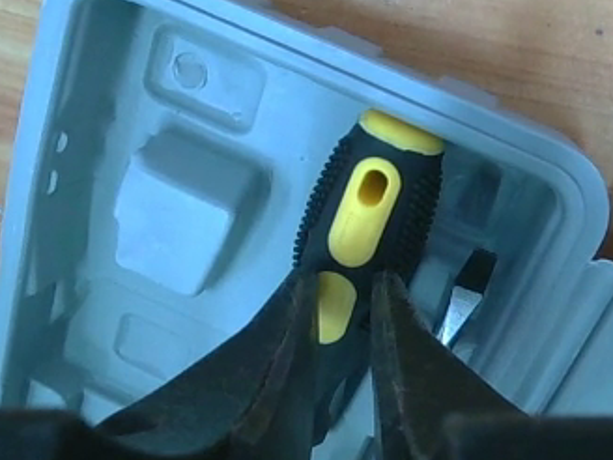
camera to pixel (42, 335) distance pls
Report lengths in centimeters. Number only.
19.8

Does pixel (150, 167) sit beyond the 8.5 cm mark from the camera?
yes

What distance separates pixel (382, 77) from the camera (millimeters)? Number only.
132

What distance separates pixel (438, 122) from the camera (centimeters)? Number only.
13.2

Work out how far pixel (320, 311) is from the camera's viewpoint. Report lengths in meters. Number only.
0.148

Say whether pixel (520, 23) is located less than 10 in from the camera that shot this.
yes

